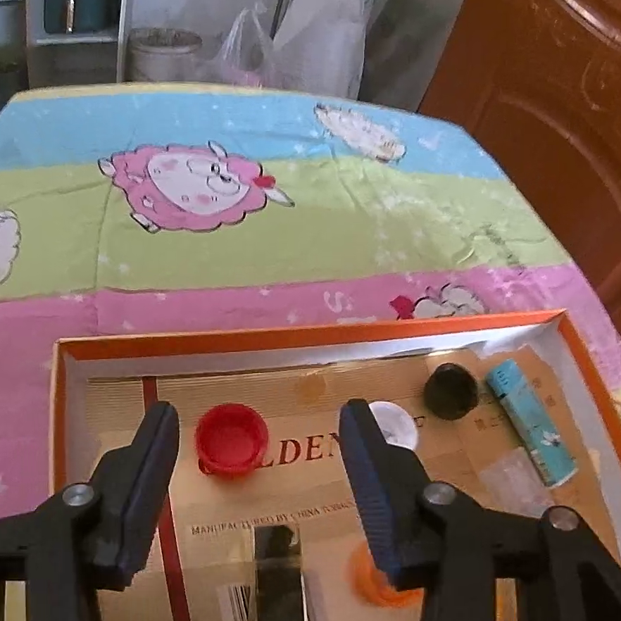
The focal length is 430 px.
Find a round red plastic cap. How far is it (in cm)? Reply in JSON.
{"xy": [232, 434], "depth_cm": 17.5}
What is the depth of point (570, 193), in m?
0.563
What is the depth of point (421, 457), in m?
0.189
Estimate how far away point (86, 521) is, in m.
0.070
